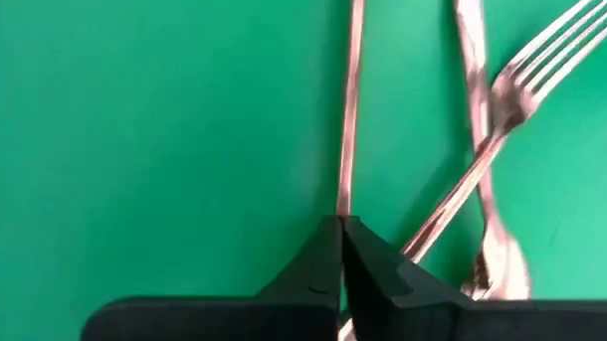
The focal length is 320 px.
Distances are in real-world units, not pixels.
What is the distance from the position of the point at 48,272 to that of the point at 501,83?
0.167 m

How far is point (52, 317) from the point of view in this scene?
9.5 cm

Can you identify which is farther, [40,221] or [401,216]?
[401,216]

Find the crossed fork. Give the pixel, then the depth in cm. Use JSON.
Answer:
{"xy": [533, 82], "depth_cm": 12.5}

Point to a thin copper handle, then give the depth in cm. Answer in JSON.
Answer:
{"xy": [350, 110], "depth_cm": 11.4}

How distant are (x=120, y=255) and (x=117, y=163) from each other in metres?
0.028

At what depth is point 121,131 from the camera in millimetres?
99

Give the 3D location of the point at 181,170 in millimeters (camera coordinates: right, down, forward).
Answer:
(-39, 0, 103)

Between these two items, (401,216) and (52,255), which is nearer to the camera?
(52,255)

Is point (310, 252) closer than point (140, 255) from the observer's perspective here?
Yes

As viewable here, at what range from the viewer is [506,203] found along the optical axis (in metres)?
0.125

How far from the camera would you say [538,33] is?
12.7cm

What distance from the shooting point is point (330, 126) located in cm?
11.2

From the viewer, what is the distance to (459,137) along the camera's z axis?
122 mm

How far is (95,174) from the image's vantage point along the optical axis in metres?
0.098

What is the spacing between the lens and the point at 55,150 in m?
0.096

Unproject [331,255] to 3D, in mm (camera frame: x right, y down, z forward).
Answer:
(7, 20, 74)

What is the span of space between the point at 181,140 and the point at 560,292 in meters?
0.159

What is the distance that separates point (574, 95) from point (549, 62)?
1.9 centimetres
